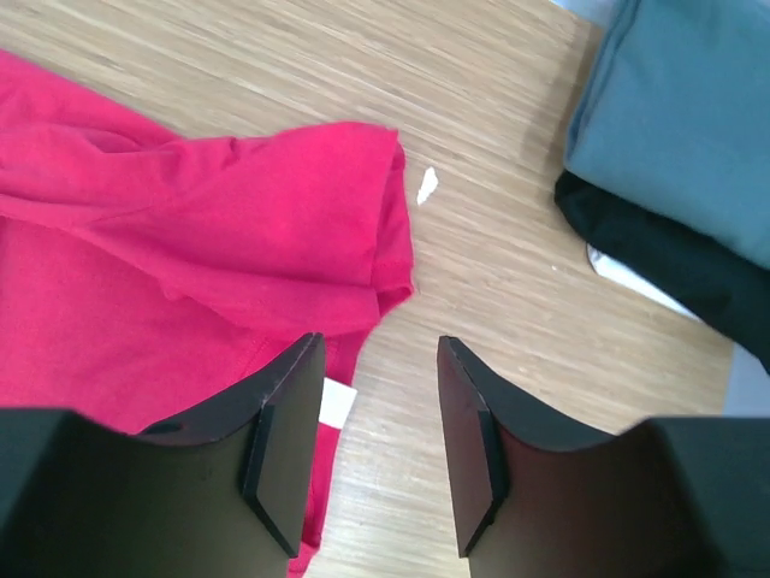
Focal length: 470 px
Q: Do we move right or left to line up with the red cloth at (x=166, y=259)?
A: left
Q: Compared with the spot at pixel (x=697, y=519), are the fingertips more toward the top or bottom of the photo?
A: top
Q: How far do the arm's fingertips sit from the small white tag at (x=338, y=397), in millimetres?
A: 144 millimetres
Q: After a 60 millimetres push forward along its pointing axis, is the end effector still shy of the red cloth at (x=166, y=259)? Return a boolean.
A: true
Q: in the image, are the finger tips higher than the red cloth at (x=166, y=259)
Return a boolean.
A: false
